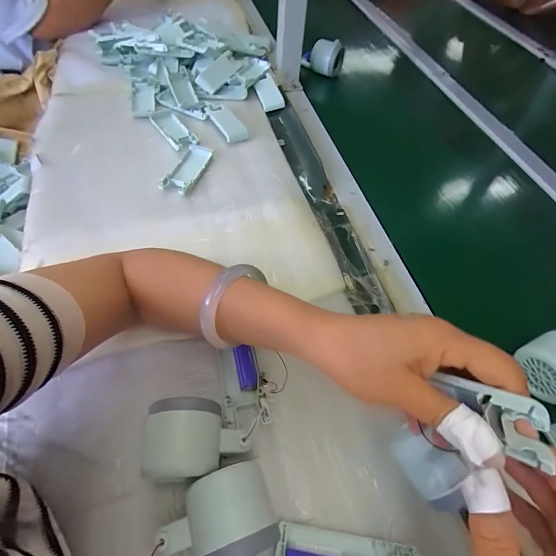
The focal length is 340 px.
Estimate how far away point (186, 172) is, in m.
0.49
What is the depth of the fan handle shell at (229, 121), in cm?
57.1
